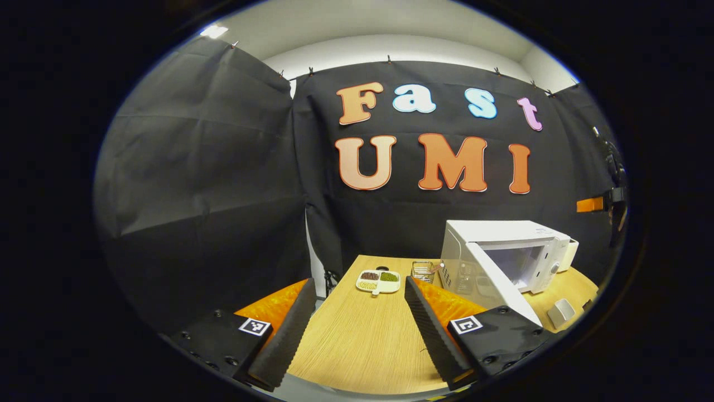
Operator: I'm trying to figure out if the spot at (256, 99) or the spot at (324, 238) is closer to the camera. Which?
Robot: the spot at (256, 99)
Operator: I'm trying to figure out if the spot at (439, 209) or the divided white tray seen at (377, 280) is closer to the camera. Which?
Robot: the divided white tray seen at (377, 280)
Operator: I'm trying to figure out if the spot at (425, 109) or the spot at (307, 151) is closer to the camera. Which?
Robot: the spot at (425, 109)
